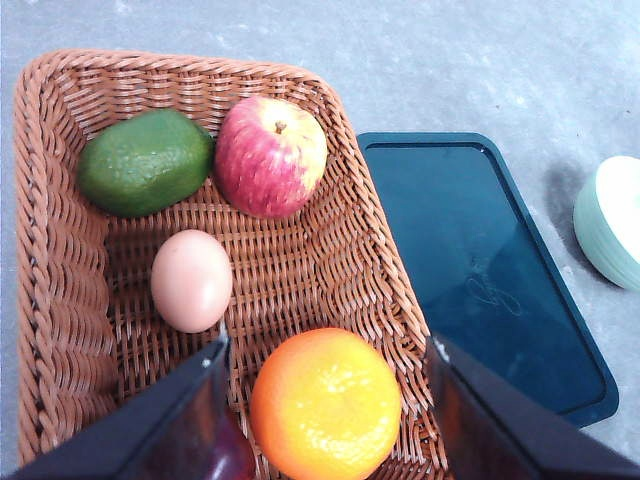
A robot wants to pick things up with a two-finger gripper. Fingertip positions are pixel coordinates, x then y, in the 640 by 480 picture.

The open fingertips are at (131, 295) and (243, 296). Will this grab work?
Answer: Yes

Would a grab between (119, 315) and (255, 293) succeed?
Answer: Yes

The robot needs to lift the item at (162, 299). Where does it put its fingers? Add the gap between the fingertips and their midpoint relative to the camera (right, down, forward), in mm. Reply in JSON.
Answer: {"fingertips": [[129, 293], [244, 289]], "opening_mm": 65, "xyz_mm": [-85, 31, 271]}

